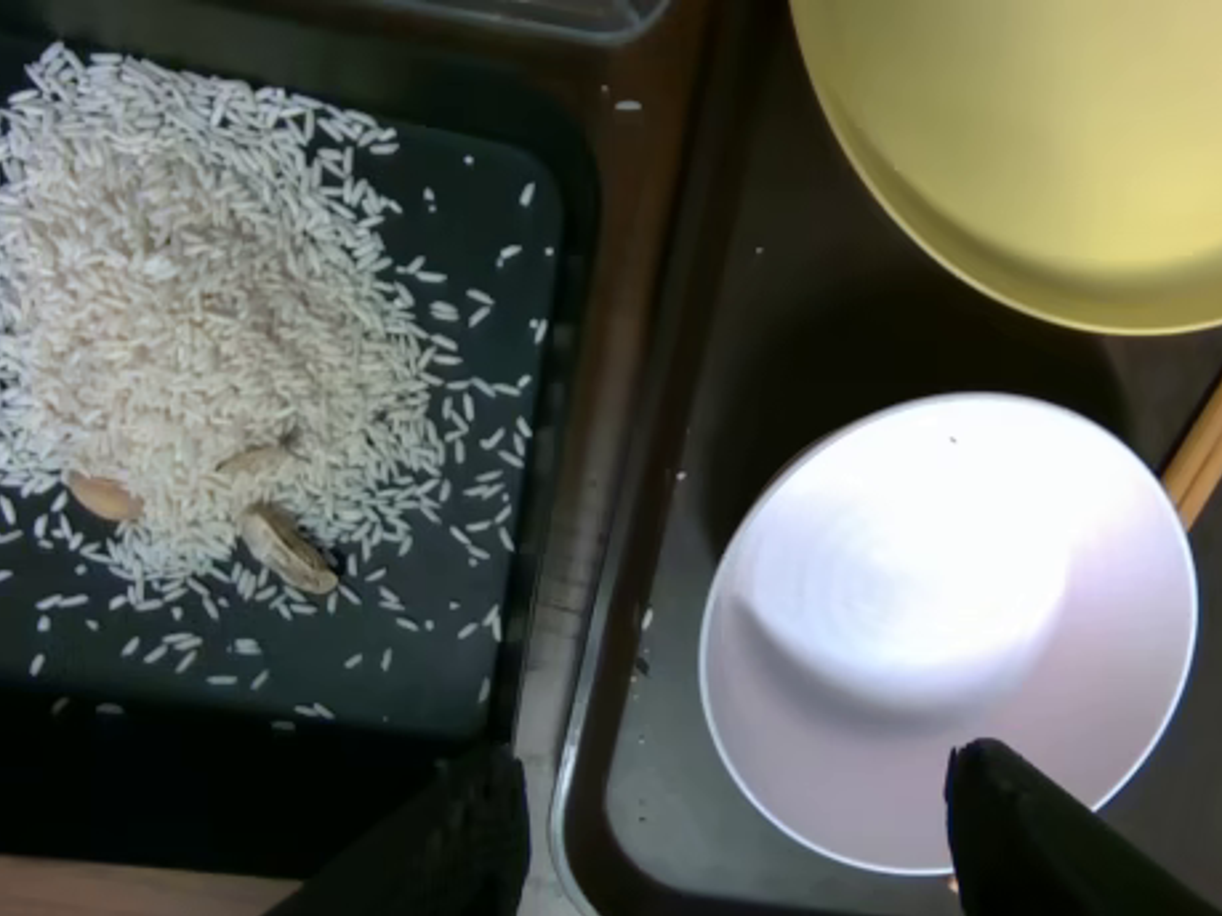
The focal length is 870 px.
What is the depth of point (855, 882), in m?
0.27
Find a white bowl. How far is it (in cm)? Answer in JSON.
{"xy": [951, 603], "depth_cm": 24.5}
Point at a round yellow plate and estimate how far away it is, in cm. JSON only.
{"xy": [1140, 158], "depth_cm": 22.5}
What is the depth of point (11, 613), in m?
0.21
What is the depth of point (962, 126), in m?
0.22
